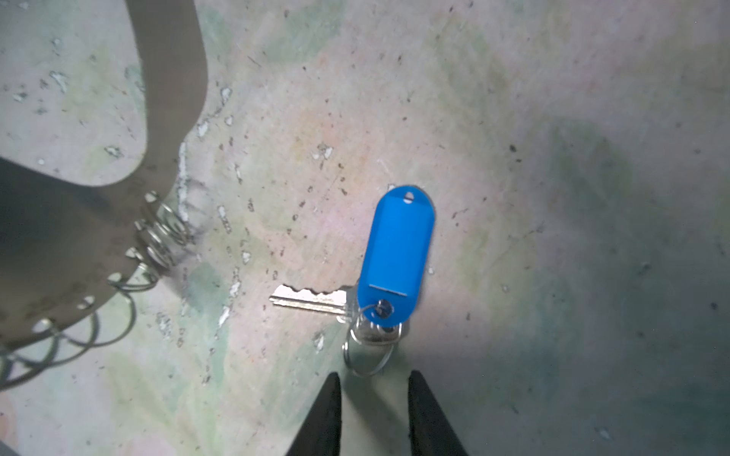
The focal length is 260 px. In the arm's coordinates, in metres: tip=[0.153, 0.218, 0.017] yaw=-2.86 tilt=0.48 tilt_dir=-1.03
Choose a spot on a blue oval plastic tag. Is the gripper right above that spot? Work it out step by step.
Blue oval plastic tag: pixel (396, 254)
Where the gripper would land: (370, 377)
Error right in the picture ≈ 0.011 m
Error up in the picture ≈ 0.045 m
Picture right, in the arm's axes = (cos(yaw), sin(yaw)) = (cos(-2.86), sin(-2.86)) = (-0.961, -0.278)
Picture up, in the arm's axes = (-sin(yaw), cos(yaw)) = (0.278, -0.961)
Move = error right × picture right + error up × picture up = 0.011 × (-0.961, -0.278) + 0.045 × (0.278, -0.961) = (0.002, -0.046) m
New position = tip + move = (0.153, 0.218) + (0.002, -0.046) = (0.155, 0.172) m
Length of the move = √(0.002² + (-0.046)²) = 0.046 m
Lined up (within 0.02 m)? 0.046 ≥ 0.02, so no
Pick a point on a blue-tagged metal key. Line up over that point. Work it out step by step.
Blue-tagged metal key: pixel (376, 304)
Where the gripper would land: (370, 377)
Error right in the picture ≈ 0.003 m
Error up in the picture ≈ 0.027 m
Picture right, in the arm's axes = (cos(yaw), sin(yaw)) = (cos(-2.86), sin(-2.86)) = (-0.961, -0.278)
Picture up, in the arm's axes = (-sin(yaw), cos(yaw)) = (0.278, -0.961)
Move = error right × picture right + error up × picture up = 0.003 × (-0.961, -0.278) + 0.027 × (0.278, -0.961) = (0.005, -0.027) m
New position = tip + move = (0.153, 0.218) + (0.005, -0.027) = (0.158, 0.191) m
Length of the move = √(0.005² + (-0.027)²) = 0.027 m
Lined up before the move (within 0.02 m)? 0.027 ≥ 0.02, so no
